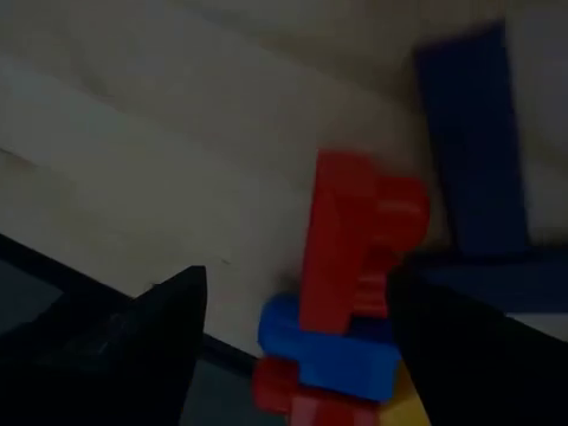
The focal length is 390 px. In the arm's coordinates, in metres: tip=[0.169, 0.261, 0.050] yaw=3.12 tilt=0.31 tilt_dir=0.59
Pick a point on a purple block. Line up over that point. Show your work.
Purple block: pixel (473, 141)
Going straight down, the gripper lands at: (312, 233)
Offset right in the image ≈ 0.046 m
Offset up in the image ≈ 0.030 m
Image right, in the arm's axes = (cos(yaw), sin(yaw)) = (cos(3.12), sin(3.12)) = (-1.000, 0.022)
Image up, in the arm's axes = (-sin(yaw), cos(yaw)) = (-0.022, -1.000)
Move = offset right × image right + offset up × image up = 0.046 × (-1.000, 0.022) + 0.030 × (-0.022, -1.000) = (-0.047, -0.029) m
Goal = tip + move = (0.169, 0.261) + (-0.047, -0.029) = (0.122, 0.232) m
Length of the move = √((-0.047)² + (-0.029)²) = 0.055 m
Lined up to begin with (within 0.02 m)? 0.055 ≥ 0.02, so no
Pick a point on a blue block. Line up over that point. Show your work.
Blue block: pixel (330, 354)
Going straight down, the gripper lands at: (312, 233)
Offset right in the image ≈ 0.011 m
Offset up in the image ≈ -0.058 m
Image right, in the arm's axes = (cos(yaw), sin(yaw)) = (cos(3.12), sin(3.12)) = (-1.000, 0.022)
Image up, in the arm's axes = (-sin(yaw), cos(yaw)) = (-0.022, -1.000)
Move = offset right × image right + offset up × image up = 0.011 × (-1.000, 0.022) + (-0.058) × (-0.022, -1.000) = (-0.010, 0.058) m
Goal = tip + move = (0.169, 0.261) + (-0.010, 0.058) = (0.159, 0.319) m
Length of the move = √((-0.010)² + 0.058²) = 0.059 m
Lined up to begin with (within 0.02 m)? 0.059 ≥ 0.02, so no
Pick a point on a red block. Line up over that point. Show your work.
Red block: pixel (355, 256)
Going straight down, the gripper lands at: (312, 233)
Offset right in the image ≈ 0.015 m
Offset up in the image ≈ -0.007 m
Image right, in the arm's axes = (cos(yaw), sin(yaw)) = (cos(3.12), sin(3.12)) = (-1.000, 0.022)
Image up, in the arm's axes = (-sin(yaw), cos(yaw)) = (-0.022, -1.000)
Move = offset right × image right + offset up × image up = 0.015 × (-1.000, 0.022) + (-0.007) × (-0.022, -1.000) = (-0.015, 0.007) m
Goal = tip + move = (0.169, 0.261) + (-0.015, 0.007) = (0.154, 0.268) m
Length of the move = √((-0.015)² + 0.007²) = 0.017 m
Lined up to begin with (within 0.02 m)? 0.017 < 0.02, so yes
